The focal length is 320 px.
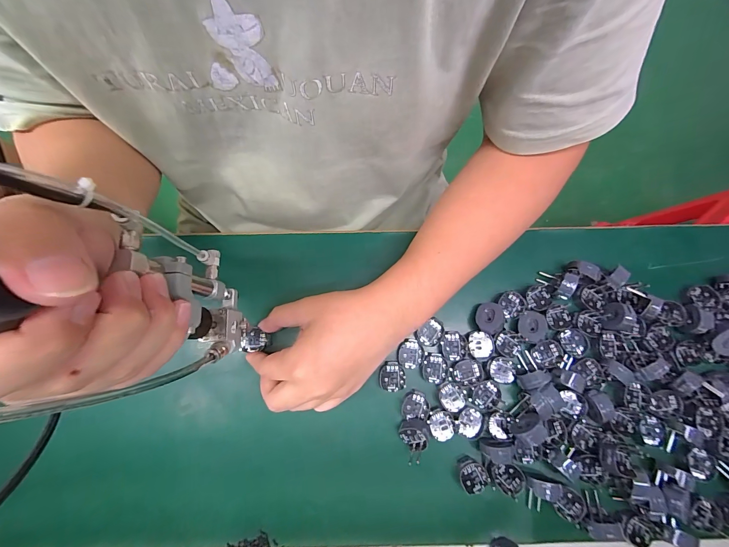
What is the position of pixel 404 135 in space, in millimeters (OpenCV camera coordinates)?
(35, -120, 274)

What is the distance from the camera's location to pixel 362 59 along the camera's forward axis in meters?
0.210

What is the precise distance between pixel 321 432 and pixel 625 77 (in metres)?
0.388

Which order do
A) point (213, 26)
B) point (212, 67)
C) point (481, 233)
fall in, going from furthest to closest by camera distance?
point (481, 233) > point (212, 67) > point (213, 26)

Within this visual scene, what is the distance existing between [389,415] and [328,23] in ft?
1.020

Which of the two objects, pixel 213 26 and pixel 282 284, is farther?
pixel 282 284

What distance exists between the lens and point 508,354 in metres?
0.310

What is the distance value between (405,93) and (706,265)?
14.25 inches

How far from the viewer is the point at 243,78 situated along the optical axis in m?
0.230

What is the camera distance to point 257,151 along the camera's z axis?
1.010ft

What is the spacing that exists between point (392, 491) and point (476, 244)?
241 millimetres

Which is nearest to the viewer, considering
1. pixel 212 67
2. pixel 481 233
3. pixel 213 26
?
pixel 213 26

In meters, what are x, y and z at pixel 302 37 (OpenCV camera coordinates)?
(-0.038, -0.145, 0.195)

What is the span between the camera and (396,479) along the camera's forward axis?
0.297 m

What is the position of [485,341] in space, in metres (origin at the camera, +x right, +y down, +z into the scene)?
(0.119, 0.066, 0.311)

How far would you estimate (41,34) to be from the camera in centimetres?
19.5

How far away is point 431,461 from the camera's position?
298mm

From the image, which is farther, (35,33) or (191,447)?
(191,447)

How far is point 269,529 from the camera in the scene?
0.285m

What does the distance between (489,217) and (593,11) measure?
14.4 cm

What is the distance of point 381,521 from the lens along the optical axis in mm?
289

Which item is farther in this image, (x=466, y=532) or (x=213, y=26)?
(x=466, y=532)

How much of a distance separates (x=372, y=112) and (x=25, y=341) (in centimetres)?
23.8
